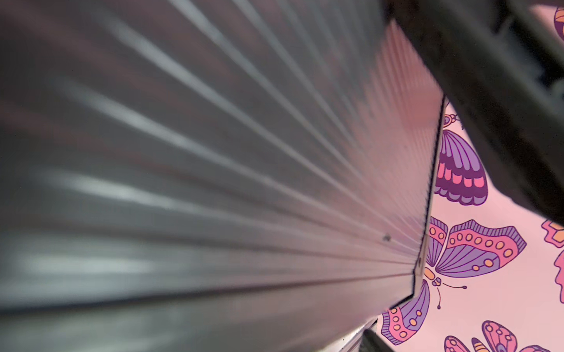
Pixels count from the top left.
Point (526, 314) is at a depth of 0.47m.
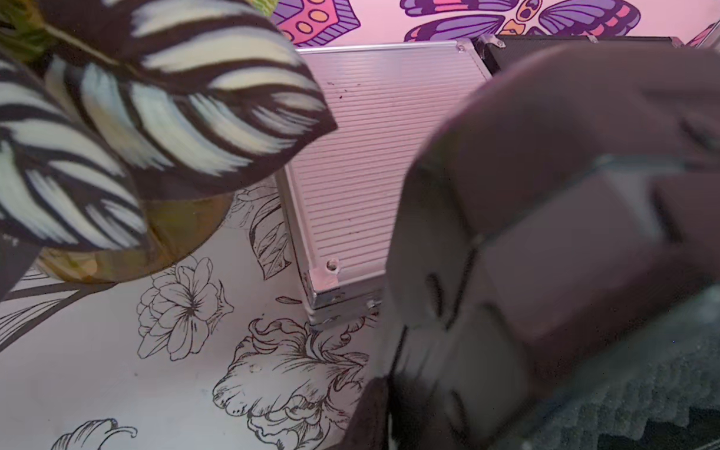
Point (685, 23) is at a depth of 0.48m.
